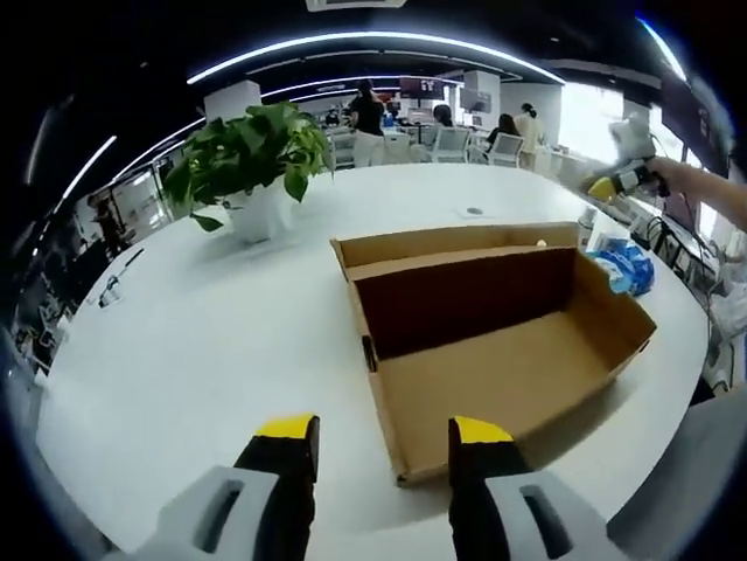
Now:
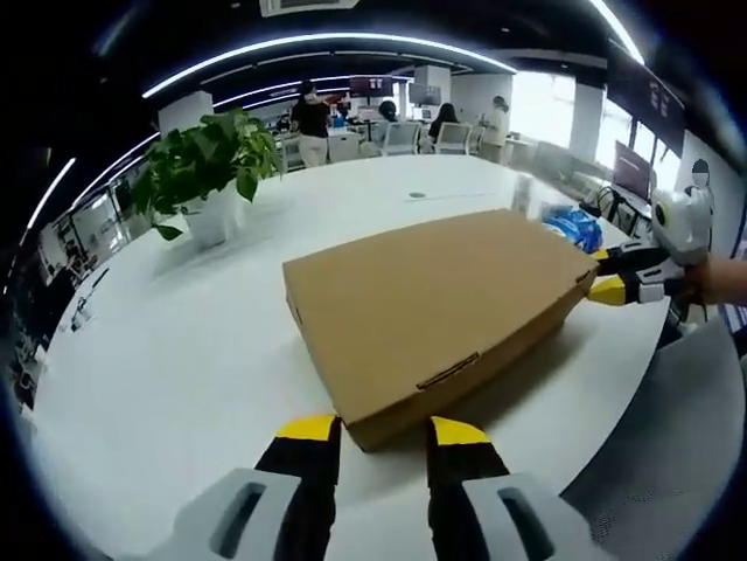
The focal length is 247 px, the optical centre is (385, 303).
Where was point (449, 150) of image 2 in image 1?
[502, 161]
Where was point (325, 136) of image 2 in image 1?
[380, 134]
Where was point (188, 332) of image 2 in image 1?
[221, 337]
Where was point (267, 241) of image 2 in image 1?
[314, 245]
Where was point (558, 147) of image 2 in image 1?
[606, 165]
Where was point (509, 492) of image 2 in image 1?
on the gripper
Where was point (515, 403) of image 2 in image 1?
[555, 457]
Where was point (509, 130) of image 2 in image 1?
[558, 143]
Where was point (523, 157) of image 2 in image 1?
[571, 172]
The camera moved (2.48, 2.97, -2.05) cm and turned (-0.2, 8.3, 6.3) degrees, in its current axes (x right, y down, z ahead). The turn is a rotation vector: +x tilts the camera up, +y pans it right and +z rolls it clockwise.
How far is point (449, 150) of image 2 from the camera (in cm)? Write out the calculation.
In image 1: (502, 161)
Lens distortion: too large to triangulate
Estimated depth ≈ 247.6 cm
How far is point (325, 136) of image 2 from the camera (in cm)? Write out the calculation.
In image 1: (380, 134)
Lens distortion: too large to triangulate
Estimated depth ≈ 216.7 cm
